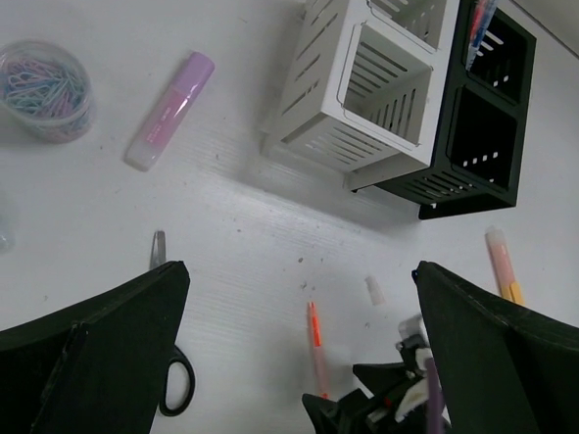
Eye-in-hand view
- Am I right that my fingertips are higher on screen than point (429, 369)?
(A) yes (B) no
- (A)
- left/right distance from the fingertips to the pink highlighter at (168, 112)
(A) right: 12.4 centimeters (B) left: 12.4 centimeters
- (B)
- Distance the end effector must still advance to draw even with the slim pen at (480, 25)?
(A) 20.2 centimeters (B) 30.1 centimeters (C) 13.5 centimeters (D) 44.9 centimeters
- (B)
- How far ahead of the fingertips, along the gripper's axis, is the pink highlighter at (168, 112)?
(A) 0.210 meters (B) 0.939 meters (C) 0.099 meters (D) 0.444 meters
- (A)
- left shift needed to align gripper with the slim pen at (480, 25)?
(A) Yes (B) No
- (B)
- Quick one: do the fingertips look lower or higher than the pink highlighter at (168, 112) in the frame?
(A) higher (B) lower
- (B)
